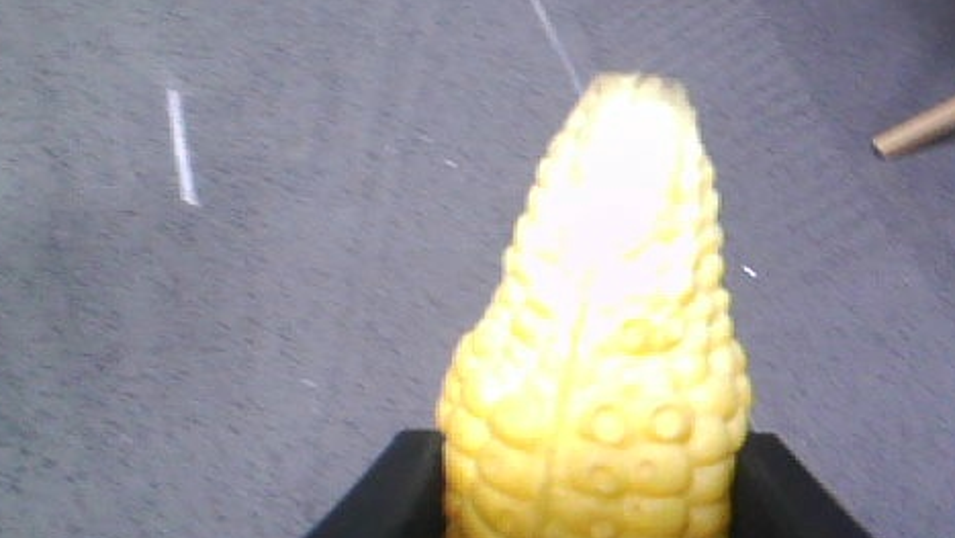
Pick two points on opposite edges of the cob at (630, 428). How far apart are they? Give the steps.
True size: about 3.4 cm
Opposite edges: (437, 423), (744, 432)
Apparent size = sqrt((744 - 437)^2 + (432 - 423)^2) = 307 px
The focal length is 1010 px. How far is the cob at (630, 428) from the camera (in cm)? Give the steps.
Distance from the camera = focal length * true size / apparent size = 1010 * 3.4 / 307 = 11.2 cm
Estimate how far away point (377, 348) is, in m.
0.525
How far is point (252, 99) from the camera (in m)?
0.589
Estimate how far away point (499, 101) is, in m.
0.644
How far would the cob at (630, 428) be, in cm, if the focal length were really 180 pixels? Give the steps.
Distance from the camera = focal length * true size / apparent size = 180 * 3.4 / 307 = 2.0 cm
